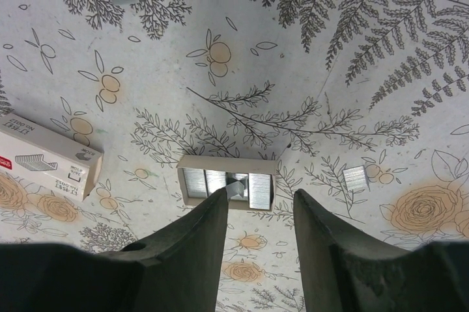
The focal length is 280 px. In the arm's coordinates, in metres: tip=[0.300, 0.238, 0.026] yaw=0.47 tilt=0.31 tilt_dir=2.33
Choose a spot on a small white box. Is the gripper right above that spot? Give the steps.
Small white box: pixel (31, 152)
Going straight down, the gripper lands at: (261, 182)
Gap right in the picture ≈ -0.128 m
Gap up in the picture ≈ 0.016 m
Picture right, in the arm's axes = (cos(yaw), sin(yaw)) = (cos(0.47), sin(0.47)) = (0.892, 0.453)
Picture up, in the arm's axes = (-sin(yaw), cos(yaw)) = (-0.453, 0.892)
Move = gap right × picture right + gap up × picture up = -0.128 × (0.892, 0.453) + 0.016 × (-0.453, 0.892) = (-0.121, -0.044) m
New position = tip + move = (0.300, 0.238) + (-0.121, -0.044) = (0.179, 0.194) m
Length of the move = √((-0.121)² + (-0.044)²) = 0.129 m
Lined up (within 0.02 m)? 0.129 ≥ 0.02, so no
